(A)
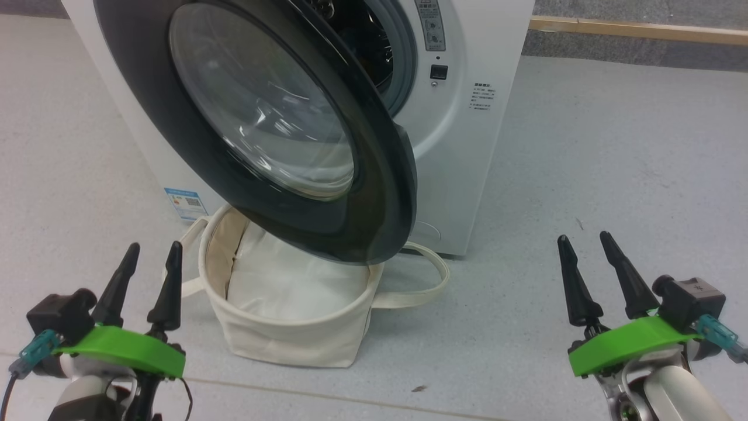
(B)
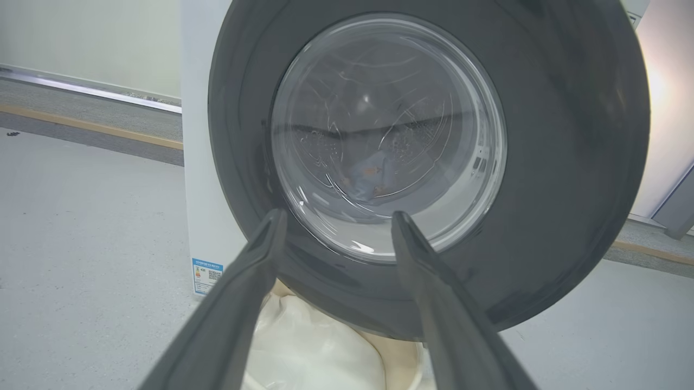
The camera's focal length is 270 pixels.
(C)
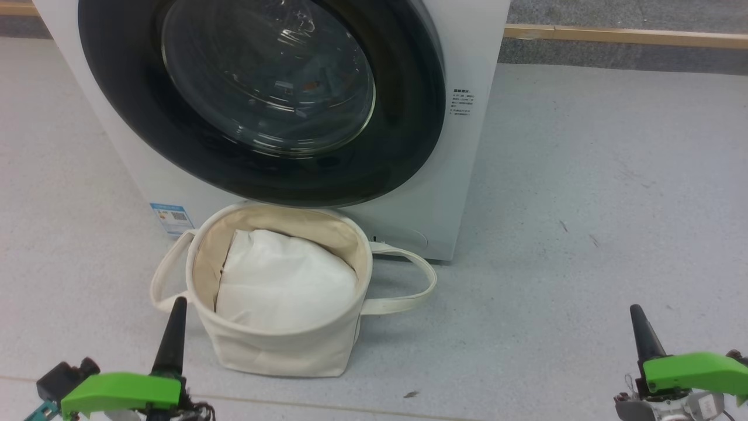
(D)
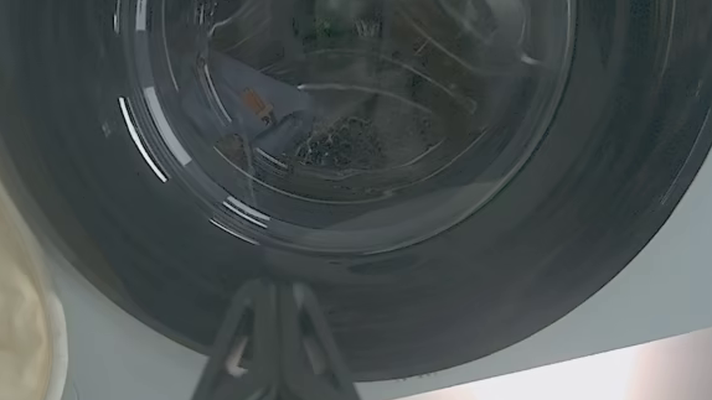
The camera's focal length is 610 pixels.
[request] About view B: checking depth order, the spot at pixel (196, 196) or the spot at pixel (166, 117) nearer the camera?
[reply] It's the spot at pixel (196, 196).
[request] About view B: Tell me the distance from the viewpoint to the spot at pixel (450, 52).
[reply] Its depth is about 35.2 centimeters.
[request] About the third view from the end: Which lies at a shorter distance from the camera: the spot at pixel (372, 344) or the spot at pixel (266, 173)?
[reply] The spot at pixel (266, 173) is closest.
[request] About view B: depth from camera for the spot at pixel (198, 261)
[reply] Roughly 56.2 centimeters from the viewpoint.
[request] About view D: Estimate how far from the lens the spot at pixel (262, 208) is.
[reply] It's 47.3 centimeters away.
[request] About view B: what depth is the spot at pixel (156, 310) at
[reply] Roughly 60.7 centimeters.
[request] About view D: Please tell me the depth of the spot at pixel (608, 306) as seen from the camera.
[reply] About 48.7 centimeters.
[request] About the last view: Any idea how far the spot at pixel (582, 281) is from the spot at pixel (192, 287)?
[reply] Around 27.6 centimeters.
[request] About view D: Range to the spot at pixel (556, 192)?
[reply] 43.3 centimeters.
